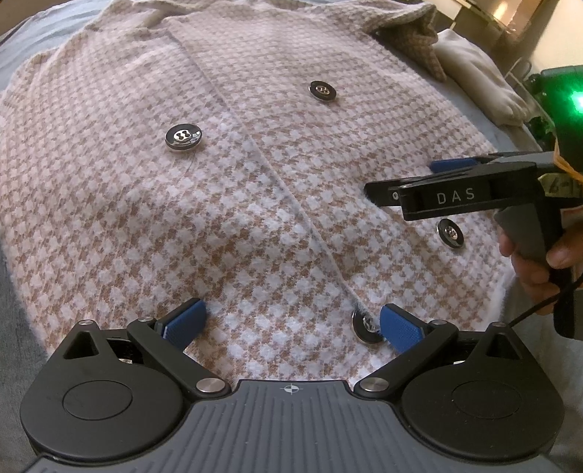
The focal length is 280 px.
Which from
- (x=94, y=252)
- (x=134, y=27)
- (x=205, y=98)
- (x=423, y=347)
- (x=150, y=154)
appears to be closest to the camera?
(x=423, y=347)

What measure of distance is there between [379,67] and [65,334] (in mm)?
439

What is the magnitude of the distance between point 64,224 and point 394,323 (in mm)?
204

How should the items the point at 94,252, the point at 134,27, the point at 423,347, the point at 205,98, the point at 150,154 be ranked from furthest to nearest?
1. the point at 134,27
2. the point at 205,98
3. the point at 150,154
4. the point at 94,252
5. the point at 423,347

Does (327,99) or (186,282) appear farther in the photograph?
(327,99)

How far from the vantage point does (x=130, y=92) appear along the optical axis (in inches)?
7.93

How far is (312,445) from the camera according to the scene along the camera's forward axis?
0.146 ft

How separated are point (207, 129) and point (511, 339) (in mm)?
227

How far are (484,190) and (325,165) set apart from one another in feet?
0.392

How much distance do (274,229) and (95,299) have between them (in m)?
0.119

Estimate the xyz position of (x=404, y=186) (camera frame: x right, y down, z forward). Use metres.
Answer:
(0.062, -0.027, 0.141)

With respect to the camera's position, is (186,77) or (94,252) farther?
(186,77)

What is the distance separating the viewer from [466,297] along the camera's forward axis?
18.4 centimetres

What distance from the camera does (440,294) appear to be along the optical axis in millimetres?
181

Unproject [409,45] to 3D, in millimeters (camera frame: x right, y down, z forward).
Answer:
(206, -334, 370)

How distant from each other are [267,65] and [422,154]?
0.600ft

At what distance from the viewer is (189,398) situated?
0.062m

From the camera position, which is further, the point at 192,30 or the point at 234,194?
the point at 192,30

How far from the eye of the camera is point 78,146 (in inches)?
6.39

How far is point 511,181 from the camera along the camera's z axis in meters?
0.105

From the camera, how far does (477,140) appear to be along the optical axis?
27.4 centimetres

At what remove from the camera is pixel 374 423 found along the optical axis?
0.050 metres

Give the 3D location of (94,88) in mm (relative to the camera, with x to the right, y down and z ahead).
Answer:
(-197, -149, 196)
